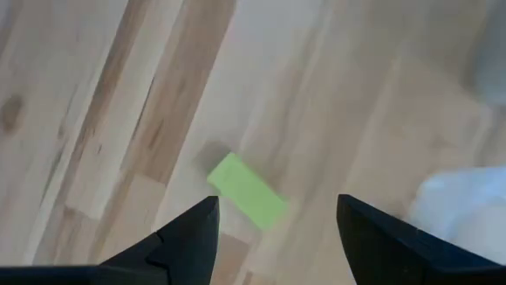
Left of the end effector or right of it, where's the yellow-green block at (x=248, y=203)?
Left
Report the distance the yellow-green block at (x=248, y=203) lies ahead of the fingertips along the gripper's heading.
9.9cm
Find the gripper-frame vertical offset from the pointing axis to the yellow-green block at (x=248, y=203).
5.5cm down
